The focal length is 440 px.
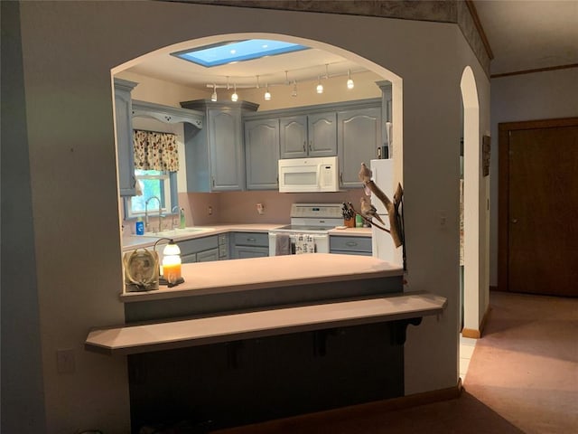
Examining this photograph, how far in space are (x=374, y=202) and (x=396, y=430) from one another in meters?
1.53

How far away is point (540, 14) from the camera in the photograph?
3275mm

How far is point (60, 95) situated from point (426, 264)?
2186 millimetres

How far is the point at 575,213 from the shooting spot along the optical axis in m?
4.92

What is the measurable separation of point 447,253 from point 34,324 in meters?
2.30

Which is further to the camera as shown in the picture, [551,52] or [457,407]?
[551,52]

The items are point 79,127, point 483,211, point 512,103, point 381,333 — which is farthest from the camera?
point 512,103

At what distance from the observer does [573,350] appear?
142 inches

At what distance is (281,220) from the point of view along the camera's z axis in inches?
223

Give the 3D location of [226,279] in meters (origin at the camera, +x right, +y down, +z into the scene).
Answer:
(-0.34, 0.34, 2.40)

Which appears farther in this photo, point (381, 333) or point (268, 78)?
point (268, 78)

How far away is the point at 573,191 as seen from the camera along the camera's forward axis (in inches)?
193

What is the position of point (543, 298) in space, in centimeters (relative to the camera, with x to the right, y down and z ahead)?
(291, 94, 504)

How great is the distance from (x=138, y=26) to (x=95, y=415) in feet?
6.32

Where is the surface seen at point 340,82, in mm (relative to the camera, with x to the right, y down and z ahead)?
(615, -1589, 5211)

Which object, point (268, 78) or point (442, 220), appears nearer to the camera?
point (442, 220)

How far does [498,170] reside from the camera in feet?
17.2

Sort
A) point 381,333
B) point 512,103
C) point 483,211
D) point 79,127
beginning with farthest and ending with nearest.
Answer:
point 512,103
point 483,211
point 381,333
point 79,127

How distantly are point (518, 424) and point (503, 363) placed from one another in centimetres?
88

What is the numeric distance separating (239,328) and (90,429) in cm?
93

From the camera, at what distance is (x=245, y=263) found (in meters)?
2.82

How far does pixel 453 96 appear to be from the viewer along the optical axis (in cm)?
266

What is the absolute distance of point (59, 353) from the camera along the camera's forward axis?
2131mm
